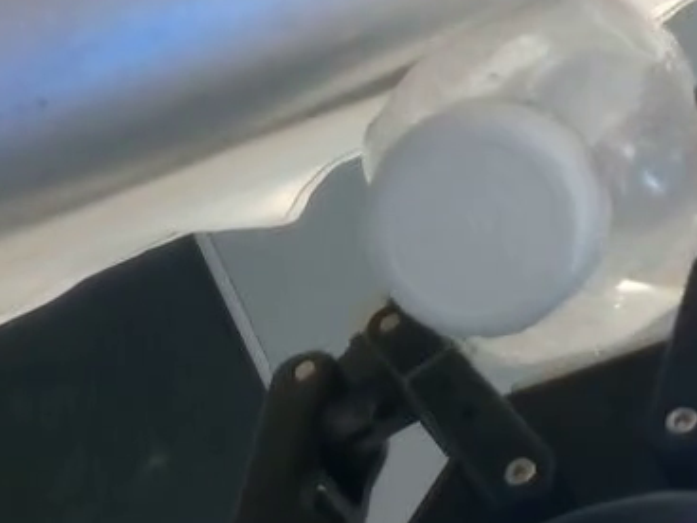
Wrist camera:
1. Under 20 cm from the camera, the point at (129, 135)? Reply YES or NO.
YES
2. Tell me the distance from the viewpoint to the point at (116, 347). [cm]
about 117.8 cm
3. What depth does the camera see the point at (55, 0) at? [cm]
about 8.0 cm
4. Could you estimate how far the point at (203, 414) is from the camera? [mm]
about 1259 mm
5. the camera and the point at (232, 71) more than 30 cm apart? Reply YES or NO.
NO
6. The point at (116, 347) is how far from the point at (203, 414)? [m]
about 0.136 m
